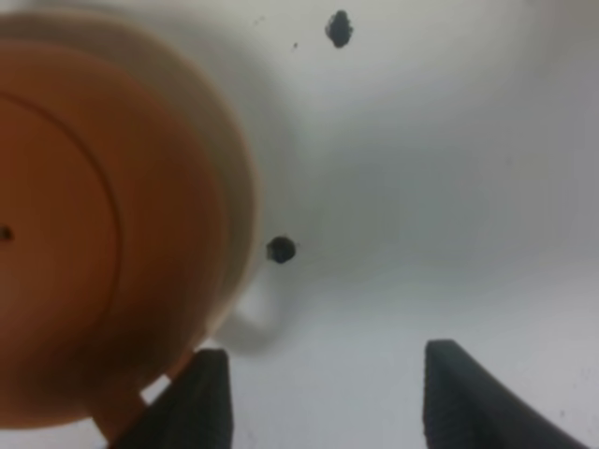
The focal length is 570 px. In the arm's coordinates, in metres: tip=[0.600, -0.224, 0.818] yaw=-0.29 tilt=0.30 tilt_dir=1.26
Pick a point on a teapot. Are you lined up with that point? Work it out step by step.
Teapot: at (84, 233)
Spot straight below the gripper: (301, 302)
Gap right in the image ≈ -0.044 m
Gap up in the image ≈ 0.030 m
Image right, in the arm's axes = (cos(yaw), sin(yaw)) = (cos(-0.29), sin(-0.29)) = (0.958, -0.286)
Image up, in the arm's axes = (-sin(yaw), cos(yaw)) = (0.286, 0.958)
Move = gap right * image right + gap up * image up = -0.044 * (0.958, -0.286) + 0.030 * (0.286, 0.958) = (-0.034, 0.041) m
New position = tip + move = (0.600, -0.224) + (-0.034, 0.041) = (0.566, -0.183) m
Length of the move = sqrt((-0.034)^2 + 0.041^2) = 0.053 m
Lined up (within 0.02 m)? 0.053 >= 0.02, so no
